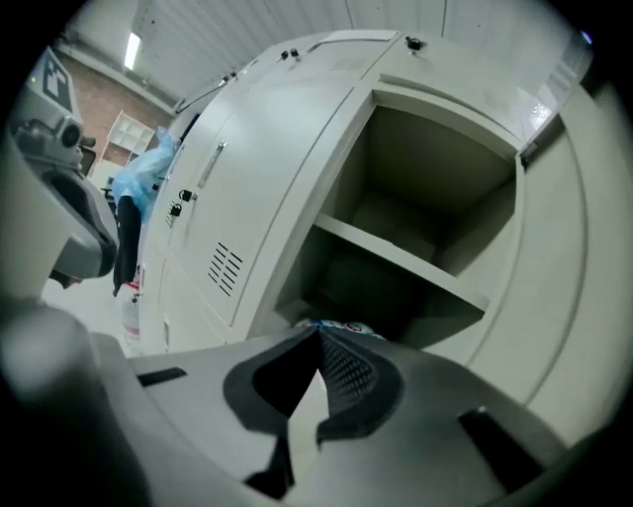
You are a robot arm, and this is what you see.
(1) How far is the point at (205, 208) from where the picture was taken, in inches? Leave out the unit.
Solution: 9.2
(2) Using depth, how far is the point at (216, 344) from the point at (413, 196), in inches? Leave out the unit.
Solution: 24.5
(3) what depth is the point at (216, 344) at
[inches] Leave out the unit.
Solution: 8.0
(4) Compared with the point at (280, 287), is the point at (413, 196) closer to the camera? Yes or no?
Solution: no
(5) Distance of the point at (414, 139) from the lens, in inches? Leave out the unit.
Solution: 8.1
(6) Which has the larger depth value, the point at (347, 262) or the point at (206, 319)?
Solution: point at (347, 262)
